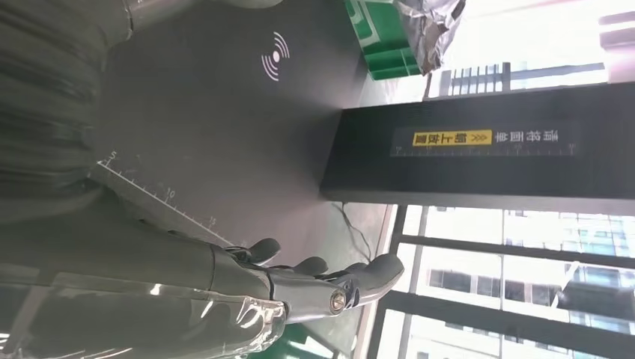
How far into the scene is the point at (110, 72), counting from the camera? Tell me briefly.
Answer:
In this image, the depth of the point at (110, 72) is roughly 20.4 centimeters.
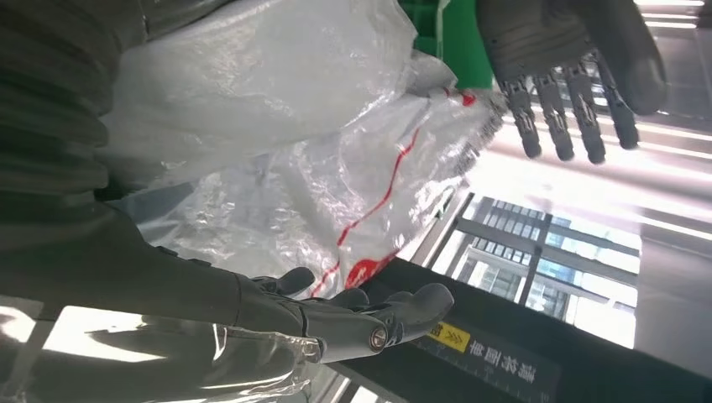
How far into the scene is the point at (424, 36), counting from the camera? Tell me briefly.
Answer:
In this image, the depth of the point at (424, 36) is roughly 42.7 centimeters.
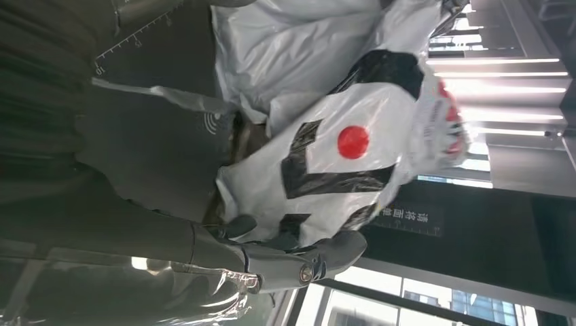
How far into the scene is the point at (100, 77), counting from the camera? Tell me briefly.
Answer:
In this image, the depth of the point at (100, 77) is roughly 24.3 centimeters.
